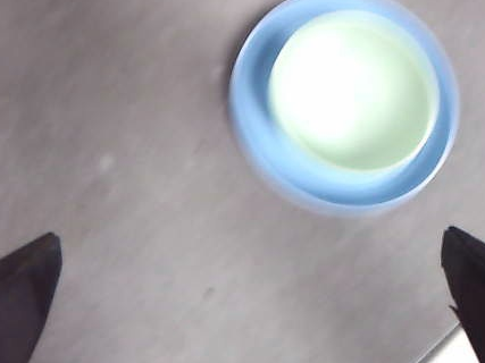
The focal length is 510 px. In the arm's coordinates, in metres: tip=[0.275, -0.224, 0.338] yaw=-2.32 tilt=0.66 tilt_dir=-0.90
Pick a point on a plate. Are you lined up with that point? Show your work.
Plate: at (252, 121)
Going straight down, the gripper lands at: (213, 269)
Gap right in the picture: about 0.031 m
Gap up in the picture: about 0.123 m
Picture right, in the arm's axes = (cos(yaw), sin(yaw)) = (cos(-2.32), sin(-2.32)) = (-0.681, -0.732)
Picture up, in the arm's axes = (-sin(yaw), cos(yaw)) = (0.732, -0.681)
Move = gap right * picture right + gap up * picture up = 0.031 * (-0.681, -0.732) + 0.123 * (0.732, -0.681) = (0.069, -0.106) m
Target = tip + move = (0.275, -0.224) + (0.069, -0.106) = (0.344, -0.330) m
Distance to move = sqrt(0.069^2 + (-0.106)^2) = 0.126 m
Lined up (within 0.02 m)? 0.126 >= 0.02, so no
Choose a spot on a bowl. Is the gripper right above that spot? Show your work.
Bowl: at (353, 90)
Going straight down, the gripper lands at: (213, 269)
Gap right in the picture: about 0.124 m
Gap up in the picture: about 0.156 m
Picture right, in the arm's axes = (cos(yaw), sin(yaw)) = (cos(-2.32), sin(-2.32)) = (-0.681, -0.732)
Picture up, in the arm's axes = (-sin(yaw), cos(yaw)) = (0.732, -0.681)
Move = gap right * picture right + gap up * picture up = 0.124 * (-0.681, -0.732) + 0.156 * (0.732, -0.681) = (0.030, -0.197) m
Target = tip + move = (0.275, -0.224) + (0.030, -0.197) = (0.305, -0.421) m
Distance to move = sqrt(0.030^2 + (-0.197)^2) = 0.199 m
Lined up (within 0.02 m)? 0.199 >= 0.02, so no
